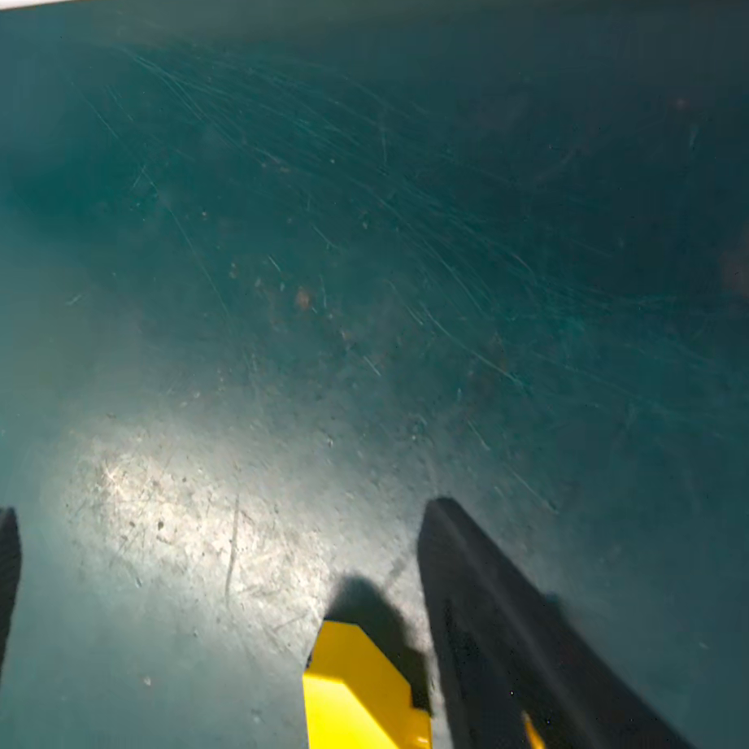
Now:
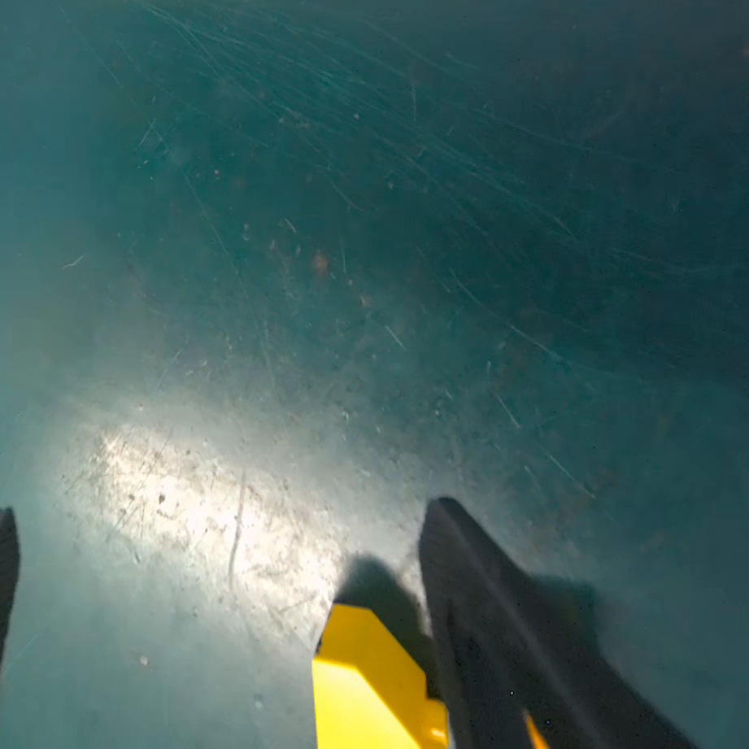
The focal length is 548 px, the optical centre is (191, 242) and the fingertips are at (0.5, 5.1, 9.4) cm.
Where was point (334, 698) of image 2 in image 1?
[324, 711]
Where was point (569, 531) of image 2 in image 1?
[537, 545]
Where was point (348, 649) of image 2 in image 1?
[336, 664]
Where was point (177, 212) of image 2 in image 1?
[168, 252]
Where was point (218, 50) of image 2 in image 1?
[203, 99]
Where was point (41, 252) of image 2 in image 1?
[38, 290]
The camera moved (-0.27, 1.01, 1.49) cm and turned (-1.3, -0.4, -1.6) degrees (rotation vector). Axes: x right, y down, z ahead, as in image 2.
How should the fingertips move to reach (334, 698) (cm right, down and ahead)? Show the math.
In image 1: (324, 711)
Lens distortion: small
With the camera's turn undone = (324, 711) rotated by (1.3, 0.4, 1.6) degrees = (313, 694)
Shift in x = 313 - 334 = -21 px
Pixels from centre = 313 - 191 = 122 px
Depth = (focal length * move right - pixels from centre * move ahead) / shift = (548 * (-0.27) - 122 * 1.49) / (-21) = (-147.96 - 181.78) / (-21) = -329.74 / (-21) = 15.7 cm
Right of the camera: about 4.1 cm
Down from the camera: about 12.2 cm
From the fingertips = (right, down, depth) - fingertips = (4.1, 12.2, 15.7) - (0.5, 5.1, 9.4) = (3.6, 7.1, 6.3) cm
Between the fingers? no
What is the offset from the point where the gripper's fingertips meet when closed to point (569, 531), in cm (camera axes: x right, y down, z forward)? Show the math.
In image 1: (537, 545)
Lens distortion: small
With the camera's turn undone = (537, 545) rotated by (1.3, 0.4, 1.6) degrees = (530, 540)
Shift in x = 530 - 569 = -39 px
Pixels from centre = 530 - 191 = 339 px
Depth = (focal length * move right - pixels from centre * move ahead) / shift = (548 * (-0.27) - 339 * 1.49) / (-39) = (-147.96 - 505.11) / (-39) = -653.07 / (-39) = 16.7 cm
Right of the camera: about 11.5 cm
Down from the camera: about 8.2 cm
From the fingertips = (right, down, depth) - fingertips = (11.5, 8.2, 16.7) - (0.5, 5.1, 9.4) = (11.0, 3.1, 7.3) cm
Between the fingers? no
